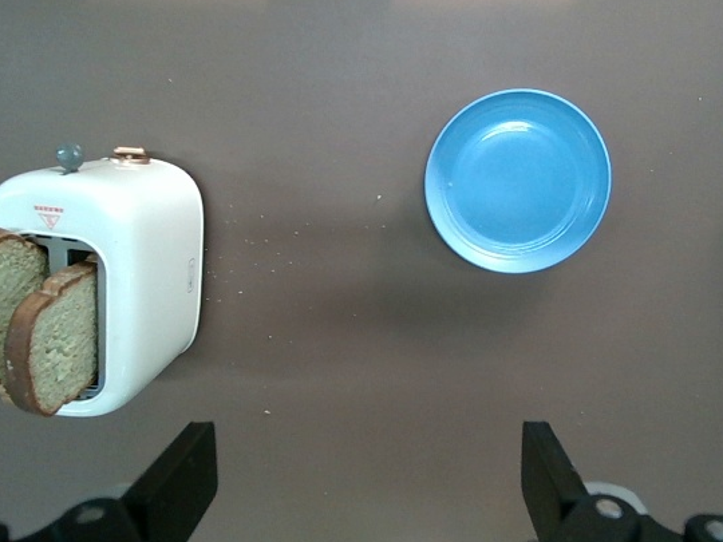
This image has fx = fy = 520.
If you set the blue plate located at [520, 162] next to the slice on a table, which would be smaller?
slice
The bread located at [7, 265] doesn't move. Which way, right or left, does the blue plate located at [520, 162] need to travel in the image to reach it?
left
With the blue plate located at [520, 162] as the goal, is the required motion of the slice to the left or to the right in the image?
right
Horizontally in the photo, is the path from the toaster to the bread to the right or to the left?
left
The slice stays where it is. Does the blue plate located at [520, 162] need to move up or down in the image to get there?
down
